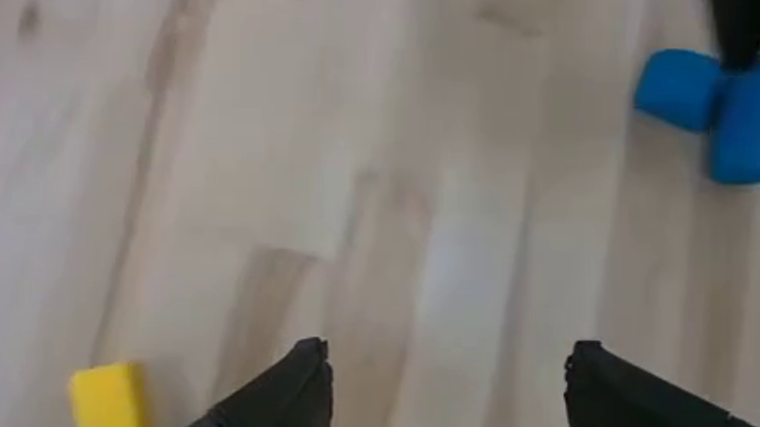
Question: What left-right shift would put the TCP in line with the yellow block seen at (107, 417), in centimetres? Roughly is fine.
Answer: Roughly 14cm left.

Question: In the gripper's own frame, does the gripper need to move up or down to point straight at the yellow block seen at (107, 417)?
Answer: Shift down.

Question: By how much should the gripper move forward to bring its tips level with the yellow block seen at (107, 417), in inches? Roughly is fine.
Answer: The yellow block seen at (107, 417): 5in.

